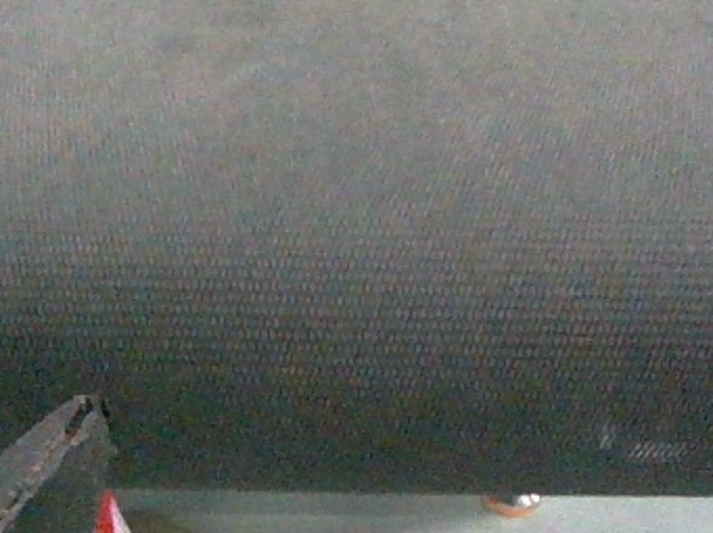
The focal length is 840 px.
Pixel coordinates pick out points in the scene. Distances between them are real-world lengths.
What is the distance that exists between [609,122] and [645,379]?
2.85 inches

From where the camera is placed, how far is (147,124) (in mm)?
217

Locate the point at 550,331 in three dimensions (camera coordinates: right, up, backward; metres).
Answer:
(0.042, -0.014, -0.184)

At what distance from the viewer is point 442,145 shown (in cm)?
20.8

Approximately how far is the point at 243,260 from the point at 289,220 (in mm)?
14

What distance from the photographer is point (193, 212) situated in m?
0.189

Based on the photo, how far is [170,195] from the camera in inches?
7.58

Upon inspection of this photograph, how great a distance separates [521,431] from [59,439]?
0.120 meters

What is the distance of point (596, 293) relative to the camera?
18.4 centimetres

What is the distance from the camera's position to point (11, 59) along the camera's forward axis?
25.2 cm

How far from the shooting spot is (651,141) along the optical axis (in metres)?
0.210

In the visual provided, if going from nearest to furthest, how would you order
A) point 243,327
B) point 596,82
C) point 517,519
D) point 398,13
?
point 243,327
point 596,82
point 398,13
point 517,519

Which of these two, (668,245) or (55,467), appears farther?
(668,245)

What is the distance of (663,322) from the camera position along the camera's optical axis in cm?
18.4

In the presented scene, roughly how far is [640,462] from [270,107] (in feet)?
0.421

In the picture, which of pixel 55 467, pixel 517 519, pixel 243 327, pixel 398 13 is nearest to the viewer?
pixel 55 467

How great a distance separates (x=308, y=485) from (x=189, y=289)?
0.174 ft

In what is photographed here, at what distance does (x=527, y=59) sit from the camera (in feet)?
0.834

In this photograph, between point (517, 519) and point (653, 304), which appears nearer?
point (653, 304)

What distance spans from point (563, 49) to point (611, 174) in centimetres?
8.1

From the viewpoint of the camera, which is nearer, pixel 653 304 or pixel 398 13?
pixel 653 304

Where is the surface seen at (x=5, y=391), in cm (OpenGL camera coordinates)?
(-7.7, -2.7, -18.6)

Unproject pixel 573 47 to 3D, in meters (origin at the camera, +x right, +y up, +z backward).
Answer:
(0.070, 0.071, -0.265)
